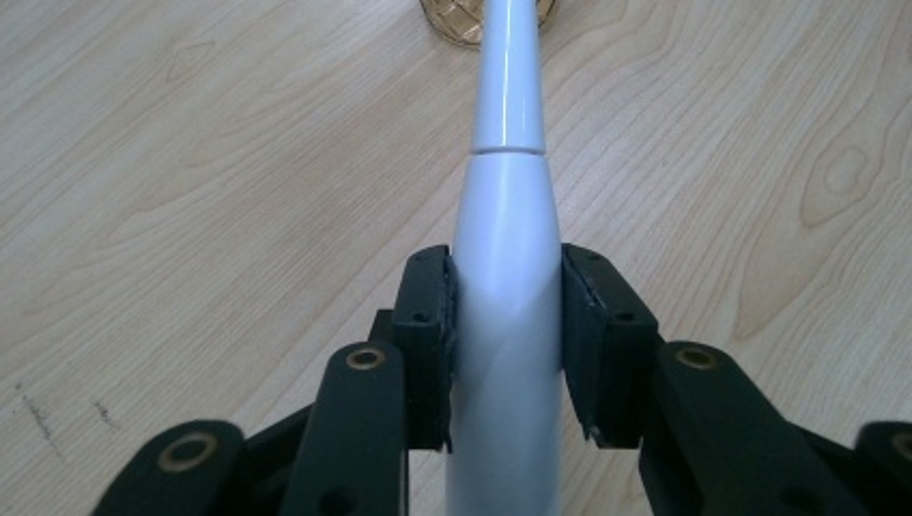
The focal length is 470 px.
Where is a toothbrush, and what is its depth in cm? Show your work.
Position in the image: (506, 248)
Opposite edges: (452, 257), (560, 259)
Apparent size = √((560 − 452)² + (259 − 257)²) = 108 px
Physical size ≈ 2.2 cm
Depth = focal length × physical size ÷ apparent size = 470 × 2.2 ÷ 108 = 9.6 cm
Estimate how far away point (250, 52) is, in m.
0.243
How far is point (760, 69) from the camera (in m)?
0.211
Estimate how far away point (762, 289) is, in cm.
18.0
